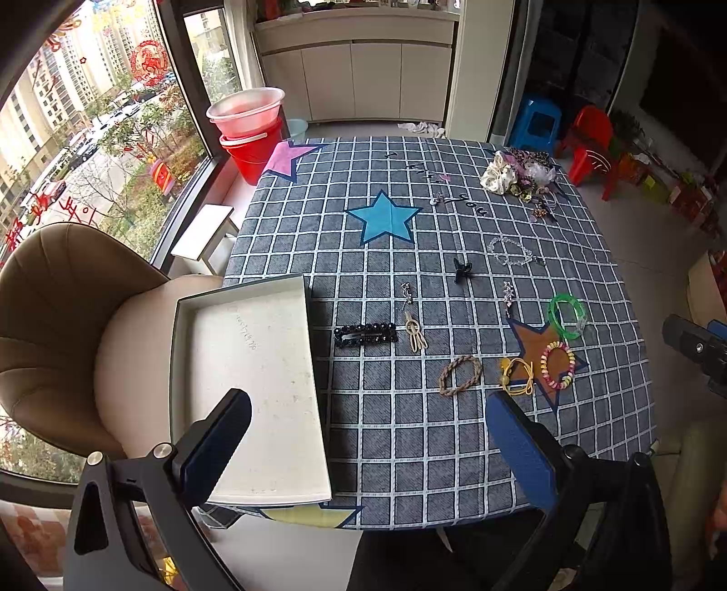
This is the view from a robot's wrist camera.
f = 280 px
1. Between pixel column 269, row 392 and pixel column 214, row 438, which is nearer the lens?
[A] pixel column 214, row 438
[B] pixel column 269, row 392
[A] pixel column 214, row 438
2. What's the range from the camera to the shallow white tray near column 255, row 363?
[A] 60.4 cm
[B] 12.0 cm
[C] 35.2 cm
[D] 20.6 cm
[C] 35.2 cm
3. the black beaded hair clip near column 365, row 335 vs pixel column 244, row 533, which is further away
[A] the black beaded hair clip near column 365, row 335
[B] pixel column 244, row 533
[B] pixel column 244, row 533
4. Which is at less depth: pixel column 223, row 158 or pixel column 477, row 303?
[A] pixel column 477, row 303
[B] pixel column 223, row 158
[A] pixel column 477, row 303
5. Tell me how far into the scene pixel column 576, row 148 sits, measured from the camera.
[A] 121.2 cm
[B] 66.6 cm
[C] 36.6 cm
[A] 121.2 cm
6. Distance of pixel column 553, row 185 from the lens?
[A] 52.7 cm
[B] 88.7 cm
[A] 52.7 cm
